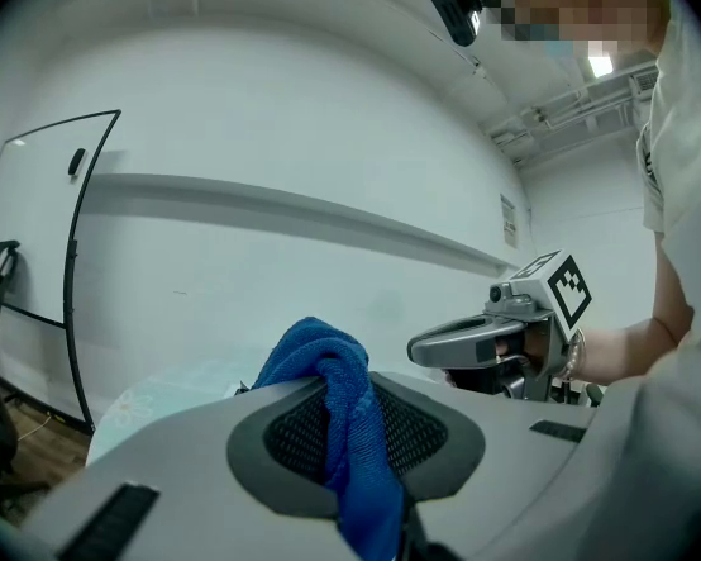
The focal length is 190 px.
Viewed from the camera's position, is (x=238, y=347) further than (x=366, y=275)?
No

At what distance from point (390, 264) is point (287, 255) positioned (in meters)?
0.629

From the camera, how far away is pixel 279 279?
91.1cm

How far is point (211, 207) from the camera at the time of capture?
76.3 centimetres

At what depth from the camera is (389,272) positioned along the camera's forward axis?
1.193 metres

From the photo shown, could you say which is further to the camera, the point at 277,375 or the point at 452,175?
the point at 452,175

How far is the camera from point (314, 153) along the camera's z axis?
0.823 metres

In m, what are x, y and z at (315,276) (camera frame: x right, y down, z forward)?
(-0.183, -0.020, 0.991)

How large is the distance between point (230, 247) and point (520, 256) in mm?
2787

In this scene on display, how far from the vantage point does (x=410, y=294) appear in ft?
4.153

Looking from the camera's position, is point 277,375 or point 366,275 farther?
point 366,275

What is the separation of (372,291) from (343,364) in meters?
1.052

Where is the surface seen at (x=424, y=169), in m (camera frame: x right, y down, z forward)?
(0.502, -0.754, 1.142)

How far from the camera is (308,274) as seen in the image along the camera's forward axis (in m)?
0.975

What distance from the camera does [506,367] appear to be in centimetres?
16.4

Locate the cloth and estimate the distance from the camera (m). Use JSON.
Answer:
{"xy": [337, 431], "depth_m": 0.084}

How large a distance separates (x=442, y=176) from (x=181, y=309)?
1781mm

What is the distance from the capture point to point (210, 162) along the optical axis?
2.054 feet
